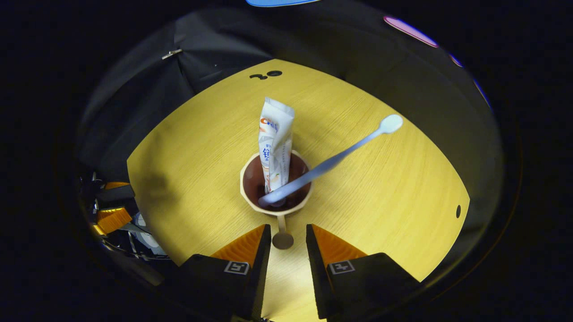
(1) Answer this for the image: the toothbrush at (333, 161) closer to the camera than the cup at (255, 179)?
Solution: yes
